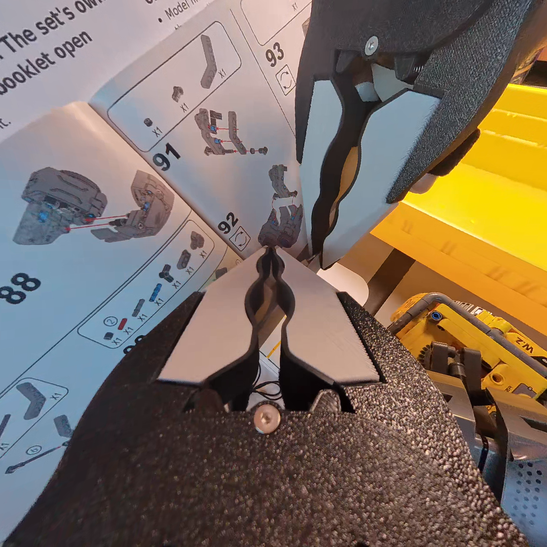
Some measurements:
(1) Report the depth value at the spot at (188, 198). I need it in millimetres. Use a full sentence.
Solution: Looking through the camera, the spot at (188, 198) is about 116 mm away.
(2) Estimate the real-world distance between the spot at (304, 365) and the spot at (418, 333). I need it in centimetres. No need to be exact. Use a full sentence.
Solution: The spot at (418, 333) lies at a distance from the spot at (304, 365) of about 15 cm.
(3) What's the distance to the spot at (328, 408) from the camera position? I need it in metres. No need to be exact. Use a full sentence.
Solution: From where the picture was taken, the spot at (328, 408) is about 0.06 m away.
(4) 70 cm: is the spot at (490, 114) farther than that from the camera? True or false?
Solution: False.
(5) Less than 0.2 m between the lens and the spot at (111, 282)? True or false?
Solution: True.
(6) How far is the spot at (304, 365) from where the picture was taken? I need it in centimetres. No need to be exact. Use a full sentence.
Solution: Looking through the camera, the spot at (304, 365) is about 7 cm away.
